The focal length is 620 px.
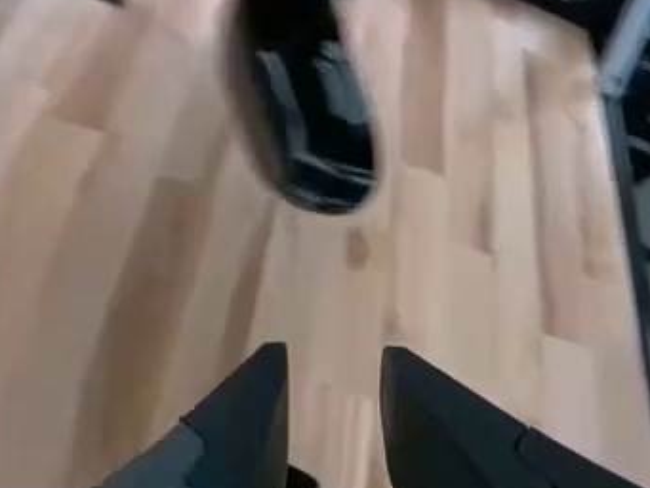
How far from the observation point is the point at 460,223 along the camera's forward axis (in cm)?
51.4

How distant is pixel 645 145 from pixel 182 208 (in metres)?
0.73

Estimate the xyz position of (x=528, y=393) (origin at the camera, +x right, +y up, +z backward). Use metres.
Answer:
(0.147, -0.109, -0.452)

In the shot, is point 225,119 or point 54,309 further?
point 225,119

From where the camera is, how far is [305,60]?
0.23 m

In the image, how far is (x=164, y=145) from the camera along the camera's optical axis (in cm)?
44.6

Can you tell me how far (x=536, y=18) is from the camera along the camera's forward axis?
734mm

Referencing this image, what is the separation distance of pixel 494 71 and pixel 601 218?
0.18 meters

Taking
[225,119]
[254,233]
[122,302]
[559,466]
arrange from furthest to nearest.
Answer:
1. [225,119]
2. [254,233]
3. [122,302]
4. [559,466]

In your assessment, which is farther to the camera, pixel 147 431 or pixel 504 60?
pixel 504 60

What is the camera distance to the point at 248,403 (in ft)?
0.26

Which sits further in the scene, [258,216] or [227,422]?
[258,216]

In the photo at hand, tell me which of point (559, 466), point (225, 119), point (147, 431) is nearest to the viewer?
point (559, 466)

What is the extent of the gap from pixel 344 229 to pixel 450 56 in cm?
26.5

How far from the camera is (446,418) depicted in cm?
7.7

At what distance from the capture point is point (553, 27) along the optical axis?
2.417 ft

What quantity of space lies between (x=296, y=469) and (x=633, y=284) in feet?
1.22

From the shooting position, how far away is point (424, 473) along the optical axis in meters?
0.08

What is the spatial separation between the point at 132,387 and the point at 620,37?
0.68 metres

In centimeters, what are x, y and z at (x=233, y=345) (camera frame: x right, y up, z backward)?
(-5.8, -6.4, -38.5)

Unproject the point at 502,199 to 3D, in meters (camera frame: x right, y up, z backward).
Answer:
(0.154, 0.039, -0.551)

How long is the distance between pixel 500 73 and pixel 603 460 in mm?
388

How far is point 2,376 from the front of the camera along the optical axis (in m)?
0.33
